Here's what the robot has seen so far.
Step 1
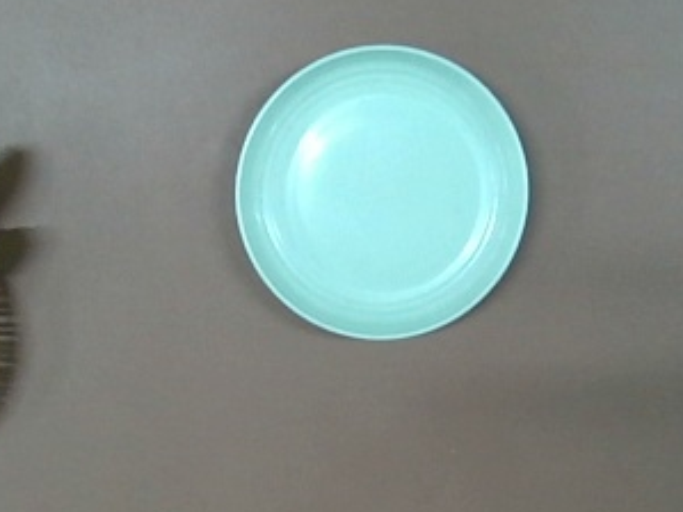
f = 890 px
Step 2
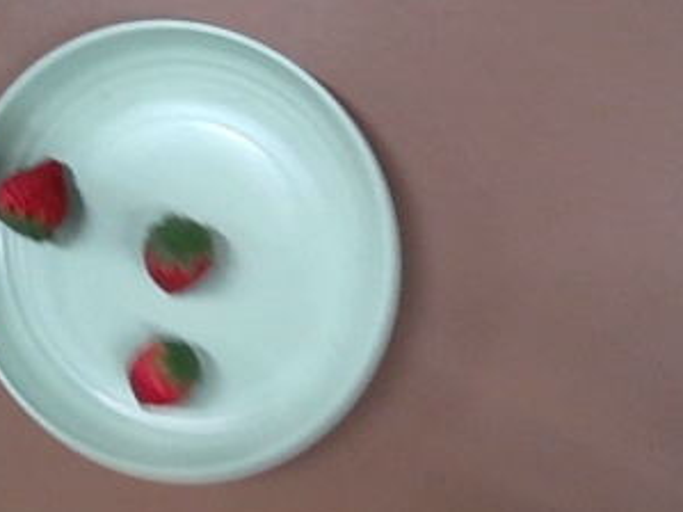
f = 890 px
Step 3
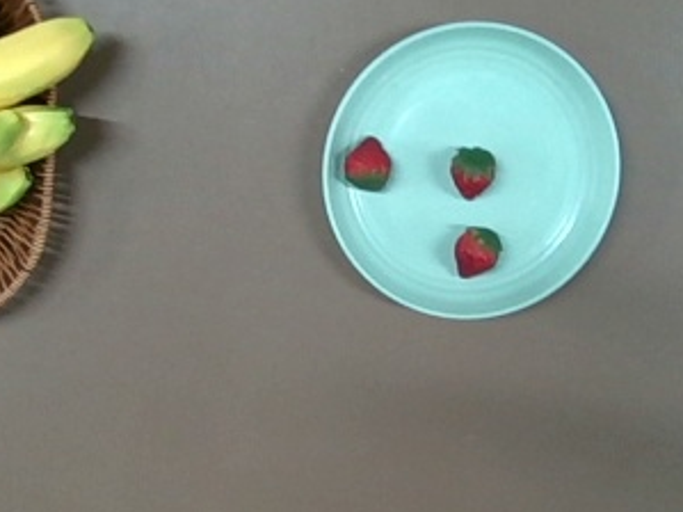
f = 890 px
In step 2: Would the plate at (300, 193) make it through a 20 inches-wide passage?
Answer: Yes
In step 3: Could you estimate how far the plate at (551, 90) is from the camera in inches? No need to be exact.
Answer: It's roughly 23 inches from the lens.
